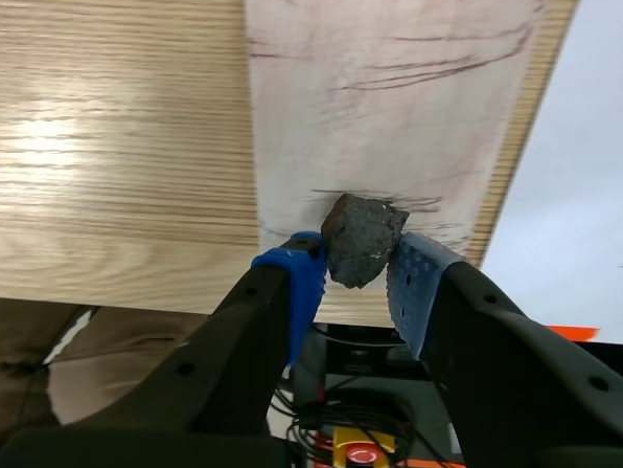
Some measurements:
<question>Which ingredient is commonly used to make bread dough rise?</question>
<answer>Yeast</answer>
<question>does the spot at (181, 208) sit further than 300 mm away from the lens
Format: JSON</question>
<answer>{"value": false}</answer>
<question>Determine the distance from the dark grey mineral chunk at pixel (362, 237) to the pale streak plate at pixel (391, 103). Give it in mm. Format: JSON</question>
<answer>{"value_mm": 45}</answer>
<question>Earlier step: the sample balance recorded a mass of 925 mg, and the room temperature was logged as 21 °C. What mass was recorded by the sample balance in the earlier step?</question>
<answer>925 mg</answer>
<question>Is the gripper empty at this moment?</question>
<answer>No, the gripper is holding a dark, rough chunk.</answer>
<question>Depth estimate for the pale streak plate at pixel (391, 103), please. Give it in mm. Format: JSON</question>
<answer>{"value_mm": 95}</answer>
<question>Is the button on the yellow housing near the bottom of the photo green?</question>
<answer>No, it is red.</answer>
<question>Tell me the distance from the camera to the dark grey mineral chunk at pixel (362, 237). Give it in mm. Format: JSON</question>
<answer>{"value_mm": 128}</answer>
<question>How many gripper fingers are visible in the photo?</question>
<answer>There are two gripper fingers visible.</answer>
